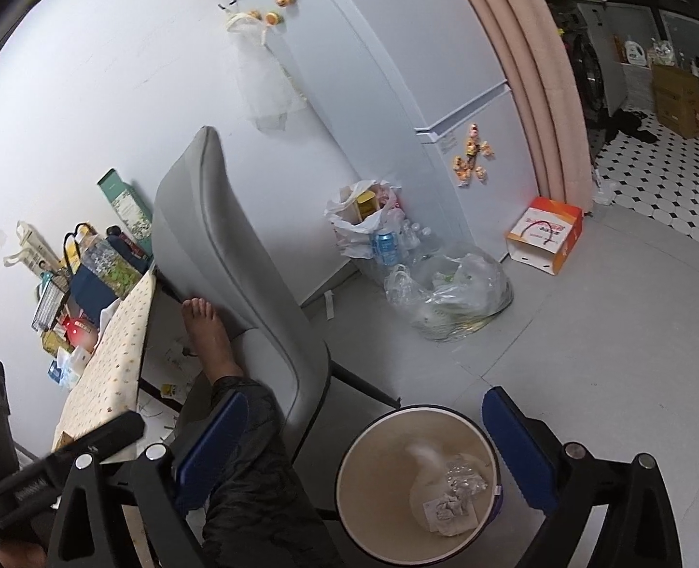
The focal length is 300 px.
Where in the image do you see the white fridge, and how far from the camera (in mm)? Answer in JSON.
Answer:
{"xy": [459, 95], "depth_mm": 657}

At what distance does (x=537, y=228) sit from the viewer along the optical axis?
0.87 meters

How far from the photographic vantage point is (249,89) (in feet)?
2.85

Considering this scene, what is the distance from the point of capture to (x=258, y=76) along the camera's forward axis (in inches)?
33.49

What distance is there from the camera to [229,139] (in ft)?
3.07

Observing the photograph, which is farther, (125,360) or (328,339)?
(328,339)

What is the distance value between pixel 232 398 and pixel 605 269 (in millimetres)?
1107

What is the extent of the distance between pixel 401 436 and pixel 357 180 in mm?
1043

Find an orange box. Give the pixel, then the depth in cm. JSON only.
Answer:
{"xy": [546, 233], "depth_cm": 83.7}

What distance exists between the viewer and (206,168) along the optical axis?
38.9 cm

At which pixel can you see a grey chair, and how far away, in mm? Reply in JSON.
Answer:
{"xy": [238, 274], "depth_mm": 413}

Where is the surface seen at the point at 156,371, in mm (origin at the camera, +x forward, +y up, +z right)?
(1121, -386, -902)

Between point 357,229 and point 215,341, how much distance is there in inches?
21.59

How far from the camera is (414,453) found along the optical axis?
48.6 centimetres

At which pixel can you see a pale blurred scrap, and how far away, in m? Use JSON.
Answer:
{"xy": [423, 452], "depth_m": 0.491}

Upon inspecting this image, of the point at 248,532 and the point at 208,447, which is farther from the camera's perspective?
the point at 248,532

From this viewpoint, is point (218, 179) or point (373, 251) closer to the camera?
point (218, 179)

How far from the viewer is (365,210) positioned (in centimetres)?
108.6

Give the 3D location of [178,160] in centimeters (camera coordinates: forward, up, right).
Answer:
(58.1, 30.0, -41.0)

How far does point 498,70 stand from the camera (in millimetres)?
681

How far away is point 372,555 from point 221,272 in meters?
0.46
